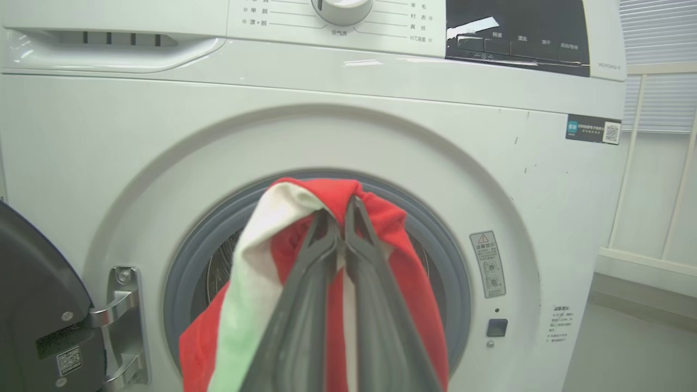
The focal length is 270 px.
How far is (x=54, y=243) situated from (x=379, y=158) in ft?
1.071

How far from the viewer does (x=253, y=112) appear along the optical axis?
24.3 cm

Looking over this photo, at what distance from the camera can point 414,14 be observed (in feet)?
0.807

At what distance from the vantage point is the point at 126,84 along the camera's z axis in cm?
23.0

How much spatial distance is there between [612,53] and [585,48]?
3.4 centimetres

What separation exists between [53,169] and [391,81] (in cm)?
32.3

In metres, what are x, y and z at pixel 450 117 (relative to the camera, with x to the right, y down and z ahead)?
(0.099, -0.068, 0.253)

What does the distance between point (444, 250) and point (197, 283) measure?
268 millimetres

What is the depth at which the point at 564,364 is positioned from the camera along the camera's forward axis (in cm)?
31.1

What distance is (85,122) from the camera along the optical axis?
23.2cm

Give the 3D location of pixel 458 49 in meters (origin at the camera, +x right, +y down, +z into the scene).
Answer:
(0.106, -0.132, 0.249)

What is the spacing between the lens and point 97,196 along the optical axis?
243mm

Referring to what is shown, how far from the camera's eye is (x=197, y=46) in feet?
0.764

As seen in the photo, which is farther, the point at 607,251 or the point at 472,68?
the point at 607,251

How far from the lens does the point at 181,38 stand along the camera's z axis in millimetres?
232

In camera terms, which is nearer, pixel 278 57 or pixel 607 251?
pixel 278 57

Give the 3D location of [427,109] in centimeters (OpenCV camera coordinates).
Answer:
(7.7, -7.5, 25.1)

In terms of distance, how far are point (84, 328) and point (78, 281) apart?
1.75 inches

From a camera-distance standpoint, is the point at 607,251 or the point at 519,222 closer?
the point at 519,222

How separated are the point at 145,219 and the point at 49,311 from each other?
0.330 feet

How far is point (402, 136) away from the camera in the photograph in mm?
265
